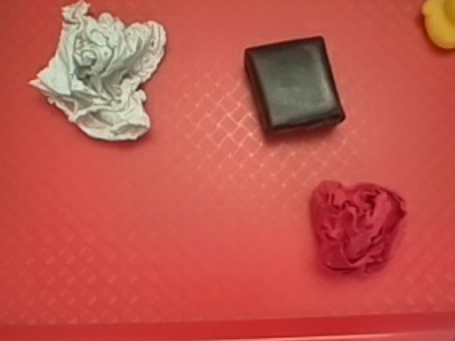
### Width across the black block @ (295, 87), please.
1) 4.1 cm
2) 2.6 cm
1) 4.1 cm

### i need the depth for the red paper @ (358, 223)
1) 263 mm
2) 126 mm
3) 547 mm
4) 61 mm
1) 263 mm

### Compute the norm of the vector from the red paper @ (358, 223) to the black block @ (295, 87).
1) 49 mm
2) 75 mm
2) 75 mm

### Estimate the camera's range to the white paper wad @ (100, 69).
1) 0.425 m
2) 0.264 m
2) 0.264 m

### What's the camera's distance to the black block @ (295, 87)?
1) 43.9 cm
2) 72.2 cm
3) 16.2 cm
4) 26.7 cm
4) 26.7 cm

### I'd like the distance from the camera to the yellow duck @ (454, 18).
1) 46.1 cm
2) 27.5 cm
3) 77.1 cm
2) 27.5 cm

